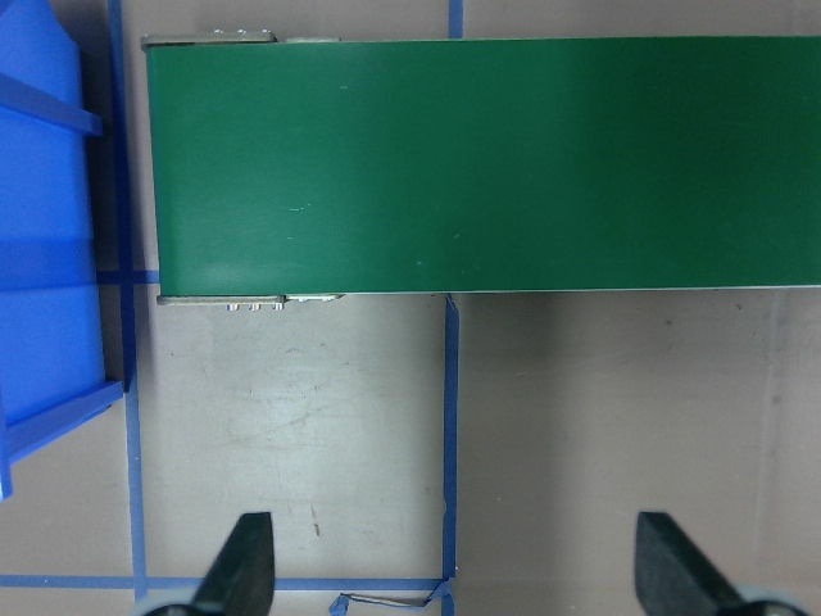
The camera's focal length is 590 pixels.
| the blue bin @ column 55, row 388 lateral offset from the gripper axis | left by 24 centimetres |
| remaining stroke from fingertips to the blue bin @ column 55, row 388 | 21 centimetres |
